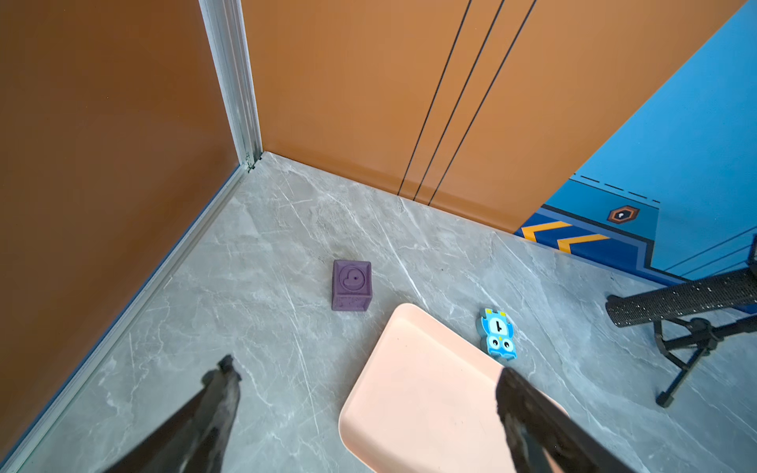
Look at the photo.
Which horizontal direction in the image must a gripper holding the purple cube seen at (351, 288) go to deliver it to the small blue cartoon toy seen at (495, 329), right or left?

Right

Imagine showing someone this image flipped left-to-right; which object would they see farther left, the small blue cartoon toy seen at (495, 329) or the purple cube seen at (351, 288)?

The small blue cartoon toy

